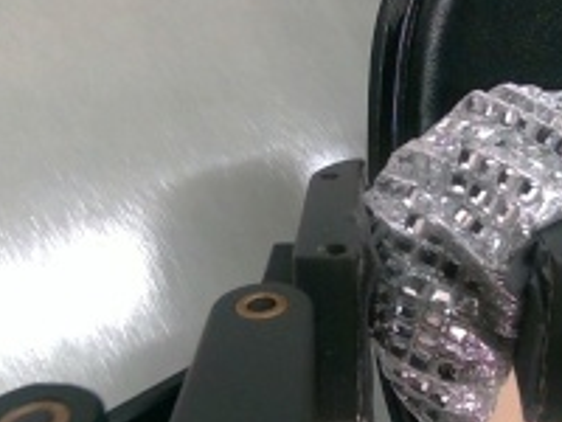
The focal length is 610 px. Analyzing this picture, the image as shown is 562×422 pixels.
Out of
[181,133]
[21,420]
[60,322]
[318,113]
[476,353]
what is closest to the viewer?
[21,420]

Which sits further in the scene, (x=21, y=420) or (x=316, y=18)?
(x=316, y=18)

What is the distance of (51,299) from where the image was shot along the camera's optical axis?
0.428 ft

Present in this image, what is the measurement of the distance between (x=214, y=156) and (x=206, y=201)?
0.013 meters

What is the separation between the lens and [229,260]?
0.151 metres

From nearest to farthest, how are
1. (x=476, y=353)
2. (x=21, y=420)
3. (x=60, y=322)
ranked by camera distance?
(x=21, y=420), (x=476, y=353), (x=60, y=322)

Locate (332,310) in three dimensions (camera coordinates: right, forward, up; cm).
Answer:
(0.7, 8.4, -1.4)

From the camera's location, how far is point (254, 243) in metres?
0.156

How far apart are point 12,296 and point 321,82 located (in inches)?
4.04

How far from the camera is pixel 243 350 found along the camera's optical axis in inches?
2.70

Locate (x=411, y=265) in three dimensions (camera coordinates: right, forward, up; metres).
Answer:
(0.021, 0.096, -0.009)

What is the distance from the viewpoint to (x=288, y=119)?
0.175 meters

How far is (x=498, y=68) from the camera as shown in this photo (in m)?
0.129

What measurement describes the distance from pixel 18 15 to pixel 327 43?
85 millimetres

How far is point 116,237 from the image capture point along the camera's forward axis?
141 millimetres

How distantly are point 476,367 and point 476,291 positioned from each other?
1.2cm

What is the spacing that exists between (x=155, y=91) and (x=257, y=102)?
0.028 m

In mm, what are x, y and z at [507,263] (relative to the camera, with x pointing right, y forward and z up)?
(35, 89, -8)

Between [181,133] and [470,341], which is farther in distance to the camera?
[181,133]

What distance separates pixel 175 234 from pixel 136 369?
32mm

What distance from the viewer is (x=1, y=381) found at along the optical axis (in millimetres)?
121

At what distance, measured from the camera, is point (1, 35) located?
0.480 feet
